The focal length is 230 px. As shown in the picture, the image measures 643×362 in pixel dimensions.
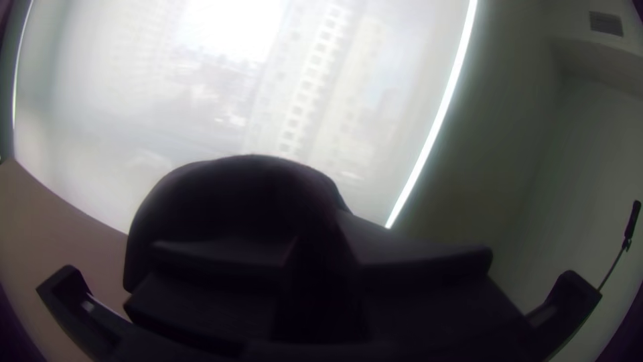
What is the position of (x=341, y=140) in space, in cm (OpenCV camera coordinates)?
(5.5, -3.9, 67.0)

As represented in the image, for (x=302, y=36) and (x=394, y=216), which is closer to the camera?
(x=302, y=36)

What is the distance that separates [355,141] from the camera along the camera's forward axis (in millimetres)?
679

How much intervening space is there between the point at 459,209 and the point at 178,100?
2.855 ft

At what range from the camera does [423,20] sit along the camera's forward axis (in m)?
0.600

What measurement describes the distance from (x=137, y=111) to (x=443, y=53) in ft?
3.264

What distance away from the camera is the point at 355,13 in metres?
0.567

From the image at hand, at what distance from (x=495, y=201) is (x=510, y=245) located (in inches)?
5.15

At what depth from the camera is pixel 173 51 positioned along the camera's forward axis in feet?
1.638

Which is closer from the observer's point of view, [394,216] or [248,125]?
[248,125]

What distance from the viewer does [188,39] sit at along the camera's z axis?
501 millimetres

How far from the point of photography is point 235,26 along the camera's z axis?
1.711 ft

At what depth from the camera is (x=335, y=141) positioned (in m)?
0.667

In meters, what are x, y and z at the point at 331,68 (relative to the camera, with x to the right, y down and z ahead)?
(0.026, -0.236, 0.603)

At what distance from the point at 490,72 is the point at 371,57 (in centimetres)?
39.4

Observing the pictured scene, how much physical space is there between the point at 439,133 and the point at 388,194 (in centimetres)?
27.4

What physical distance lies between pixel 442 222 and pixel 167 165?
0.864m

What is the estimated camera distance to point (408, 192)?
2.523 feet

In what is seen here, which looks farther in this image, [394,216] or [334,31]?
[394,216]

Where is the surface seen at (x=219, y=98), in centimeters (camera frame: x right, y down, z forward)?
(-28.0, -15.1, 57.1)

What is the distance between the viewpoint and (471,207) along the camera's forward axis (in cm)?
54.4
